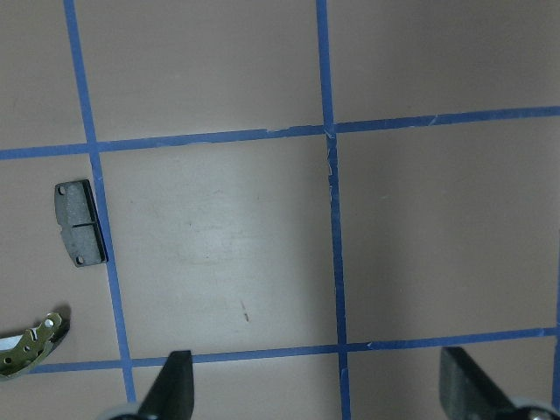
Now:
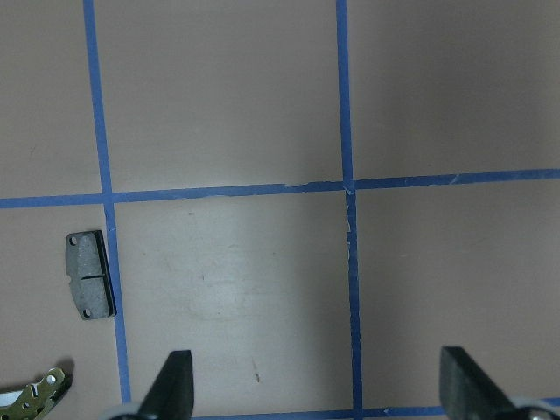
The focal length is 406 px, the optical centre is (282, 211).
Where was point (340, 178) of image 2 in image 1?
[321, 122]
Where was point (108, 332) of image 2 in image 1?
[101, 277]
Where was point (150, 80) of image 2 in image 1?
[127, 26]
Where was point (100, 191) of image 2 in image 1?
[84, 141]
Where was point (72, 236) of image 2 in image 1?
[60, 186]
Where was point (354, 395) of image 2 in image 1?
[338, 331]
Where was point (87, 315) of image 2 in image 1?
[80, 262]
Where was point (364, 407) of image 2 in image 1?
[348, 342]
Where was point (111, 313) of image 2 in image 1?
[103, 260]
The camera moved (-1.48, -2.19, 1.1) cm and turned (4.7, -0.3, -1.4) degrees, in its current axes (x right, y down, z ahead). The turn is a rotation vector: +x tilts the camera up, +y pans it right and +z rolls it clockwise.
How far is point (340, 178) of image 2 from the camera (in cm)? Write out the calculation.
Match in image 1: (321, 122)
Lens distortion: small
With the camera's turn undone = (321, 122) rotated by (-4.7, 0.3, 1.4) degrees = (324, 157)
Shift in y = 157 − 178 = -21 px
Pixels from centre = 157 − 211 = -54 px
Depth = (focal length × move down − pixels from centre × move ahead) / shift = (406 × (-2.19) − (-54) × 1.1) / (-21) = (-889.14 − (-59.4)) / (-21) = -829.74 / (-21) = 39.5 cm
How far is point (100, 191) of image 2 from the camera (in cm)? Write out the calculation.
Match in image 1: (84, 141)
Lens distortion: small
With the camera's turn undone = (84, 141) rotated by (-4.7, 0.3, 1.4) degrees = (90, 170)
Shift in y = 170 − 191 = -21 px
Pixels from centre = 170 − 211 = -41 px
Depth = (focal length × move down − pixels from centre × move ahead) / shift = (406 × (-2.19) − (-41) × 1.1) / (-21) = (-889.14 − (-45.1)) / (-21) = -844.04 / (-21) = 40.2 cm
